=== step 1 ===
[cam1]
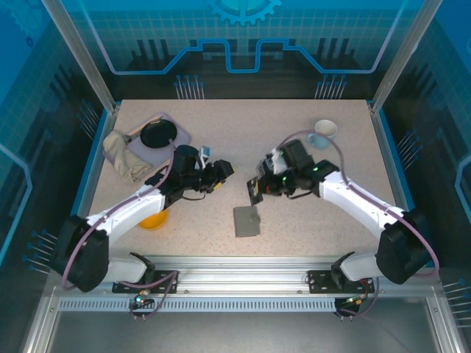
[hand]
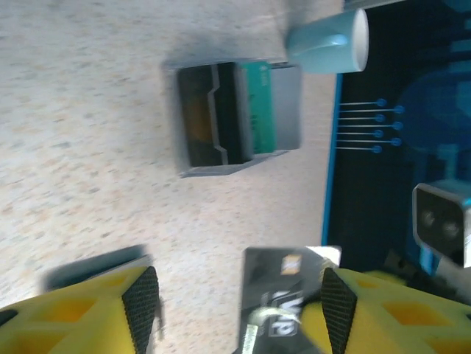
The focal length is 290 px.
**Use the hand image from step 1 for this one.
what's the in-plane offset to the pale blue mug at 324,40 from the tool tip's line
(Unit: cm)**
The end effector points straight at the pale blue mug at 324,40 after shifting 11.3 centimeters right and 6.1 centimeters up.

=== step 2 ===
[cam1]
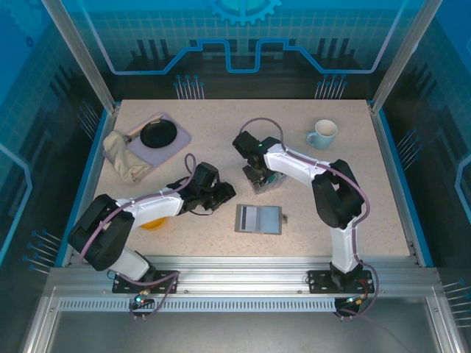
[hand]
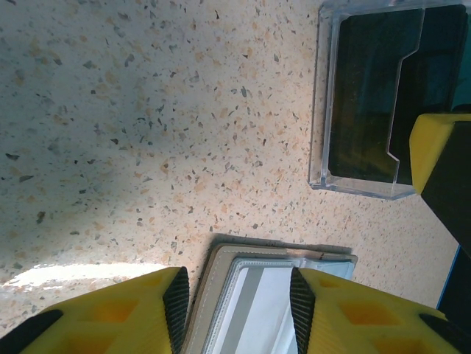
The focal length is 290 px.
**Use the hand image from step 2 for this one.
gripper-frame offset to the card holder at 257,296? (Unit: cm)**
Relative to the gripper's fingertips, the card holder at 257,296 is positioned 1.1 centimeters right, 6.3 centimeters down and 4.8 centimeters forward.

